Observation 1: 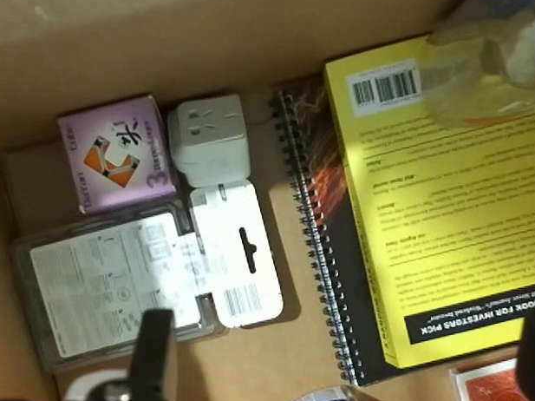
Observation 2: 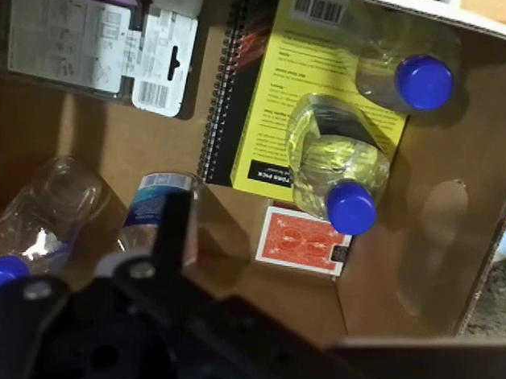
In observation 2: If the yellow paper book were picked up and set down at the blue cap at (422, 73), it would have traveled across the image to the right.
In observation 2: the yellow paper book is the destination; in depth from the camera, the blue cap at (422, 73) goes farther
